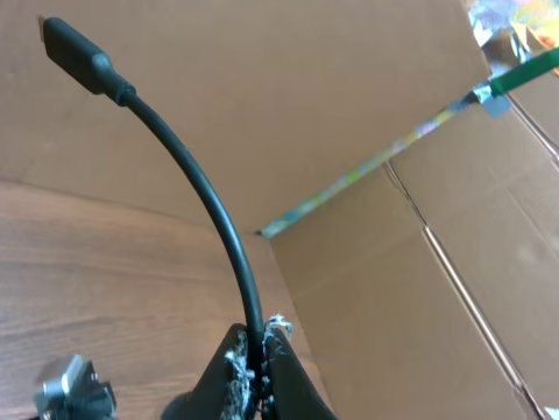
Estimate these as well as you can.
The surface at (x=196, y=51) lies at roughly 579 millimeters from the camera.
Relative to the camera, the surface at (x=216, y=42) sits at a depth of 578 millimeters.
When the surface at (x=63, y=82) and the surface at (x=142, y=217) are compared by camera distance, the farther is the surface at (x=142, y=217).
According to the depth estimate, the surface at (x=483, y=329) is 848 millimeters from the camera.
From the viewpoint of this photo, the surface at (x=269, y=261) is 1175 millimeters away.
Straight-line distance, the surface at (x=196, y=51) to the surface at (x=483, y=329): 815 millimeters.
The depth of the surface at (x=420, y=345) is 915 millimeters.
